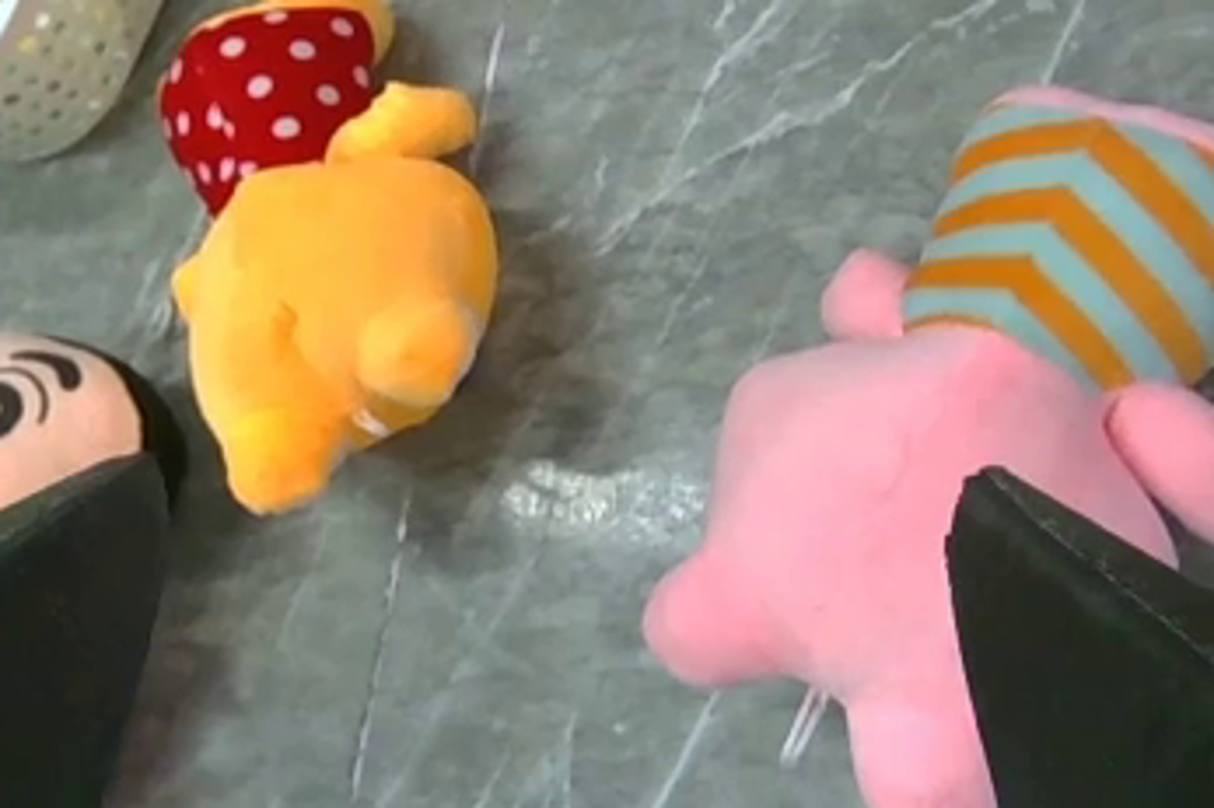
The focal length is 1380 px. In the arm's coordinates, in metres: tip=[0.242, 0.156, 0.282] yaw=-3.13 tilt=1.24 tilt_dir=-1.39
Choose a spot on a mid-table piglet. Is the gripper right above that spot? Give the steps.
Mid-table piglet: pixel (991, 424)
Going straight down, the gripper lands at: (1029, 679)
Error right in the picture ≈ 0.011 m (measured in the arm's xy plane; from this camera angle, the point appears left of the landing spot)
Error up in the picture ≈ 0.053 m
Picture right, in the arm's axes = (cos(yaw), sin(yaw)) = (cos(-3.13), sin(-3.13)) = (-1.000, -0.012)
Picture up, in the arm's axes = (-sin(yaw), cos(yaw)) = (0.012, -1.000)
Move = error right · picture right + error up · picture up = 0.011 · (-1.000, -0.012) + 0.053 · (0.012, -1.000) = (-0.010, -0.053) m
New position = tip + move = (0.242, 0.156) + (-0.010, -0.053) = (0.232, 0.103) m
Length of the move = √((-0.010)² + (-0.053)²) = 0.054 m
Lined up (within 0.02 m)? 0.054 ≥ 0.02, so no
